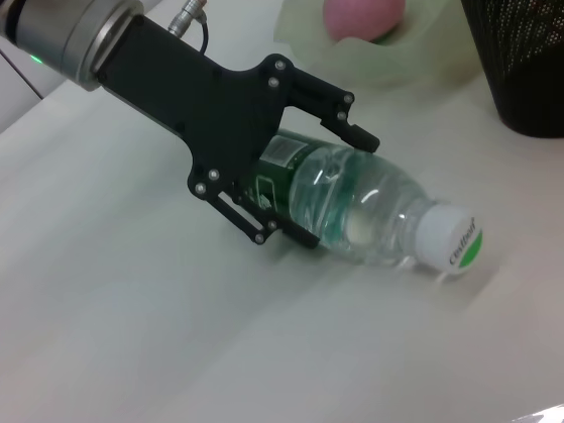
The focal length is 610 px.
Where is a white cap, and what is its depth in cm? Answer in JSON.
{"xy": [450, 234], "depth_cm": 27.9}
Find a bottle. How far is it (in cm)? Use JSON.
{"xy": [367, 212], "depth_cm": 30.3}
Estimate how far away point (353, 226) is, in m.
0.308
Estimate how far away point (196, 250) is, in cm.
43.8
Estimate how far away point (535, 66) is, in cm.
32.2
